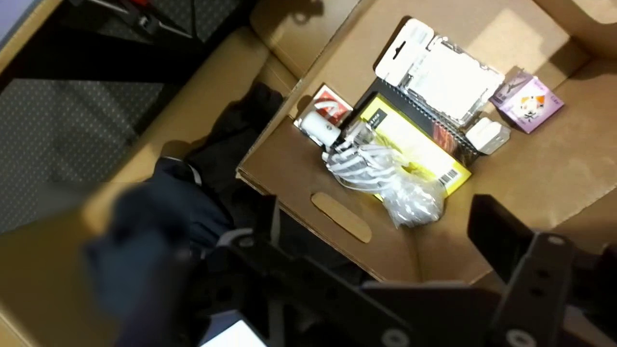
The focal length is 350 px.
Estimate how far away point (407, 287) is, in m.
0.10
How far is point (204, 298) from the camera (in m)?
0.11
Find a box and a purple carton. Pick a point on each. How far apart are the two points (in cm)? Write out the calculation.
Box: at (541, 175), depth ~ 45.2 cm
Purple carton: at (526, 100), depth ~ 49.6 cm
Offset in the image plane ~ 10.5 cm
Depth offset = 49.6 - 45.2 = 4.4 cm
Straight-line distance = sqrt(offset in the image plane**2 + depth offset**2) = sqrt(10.5**2 + 4.4**2) = 11.4 cm
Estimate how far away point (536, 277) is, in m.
0.09
